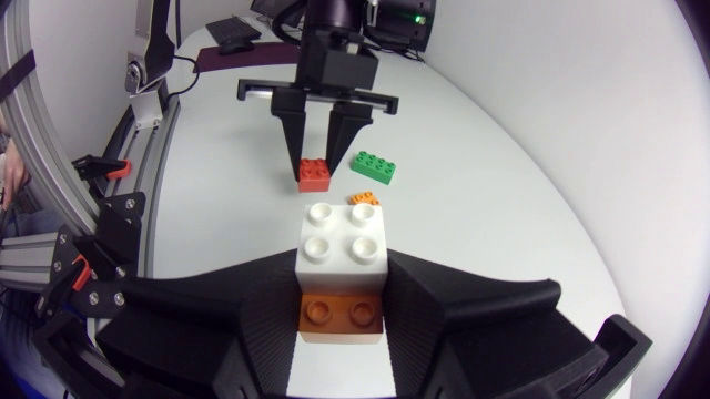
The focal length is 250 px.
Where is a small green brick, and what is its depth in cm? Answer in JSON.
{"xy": [371, 165], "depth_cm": 38.5}
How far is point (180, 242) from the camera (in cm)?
25.5
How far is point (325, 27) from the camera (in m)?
0.188
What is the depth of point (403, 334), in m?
0.065
